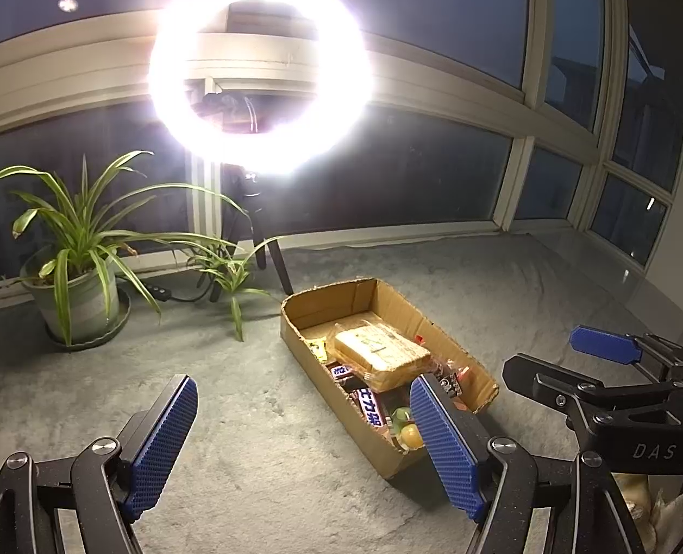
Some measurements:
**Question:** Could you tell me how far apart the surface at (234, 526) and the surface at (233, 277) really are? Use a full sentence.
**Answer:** The surface at (234, 526) and the surface at (233, 277) are 320 millimeters apart.

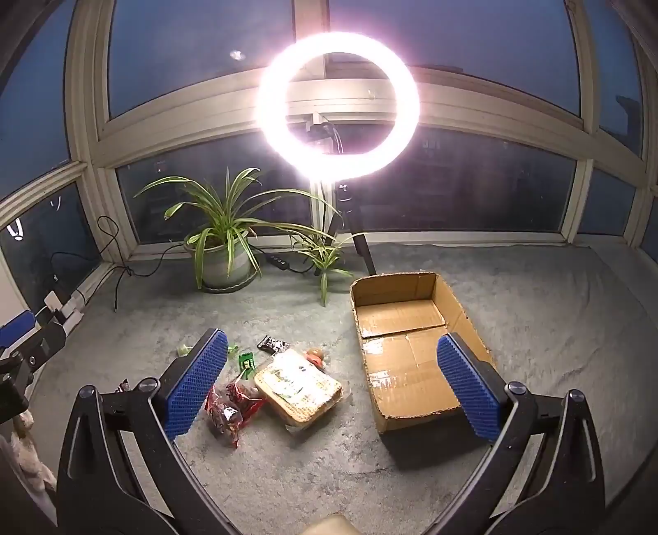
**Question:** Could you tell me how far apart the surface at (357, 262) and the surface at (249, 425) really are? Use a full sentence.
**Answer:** The surface at (357, 262) and the surface at (249, 425) are 427 millimeters apart.

